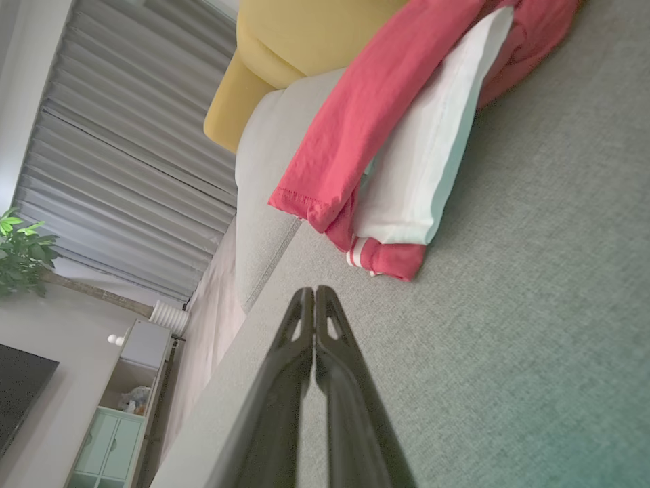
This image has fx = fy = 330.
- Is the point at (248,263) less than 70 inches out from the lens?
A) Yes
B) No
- A
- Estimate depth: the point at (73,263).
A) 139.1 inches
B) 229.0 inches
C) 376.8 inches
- A
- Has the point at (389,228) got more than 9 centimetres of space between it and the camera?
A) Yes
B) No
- A
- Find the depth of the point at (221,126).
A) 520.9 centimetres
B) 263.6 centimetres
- B
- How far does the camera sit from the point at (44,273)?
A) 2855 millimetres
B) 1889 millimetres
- A
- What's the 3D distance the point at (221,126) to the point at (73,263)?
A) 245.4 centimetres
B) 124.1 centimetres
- A
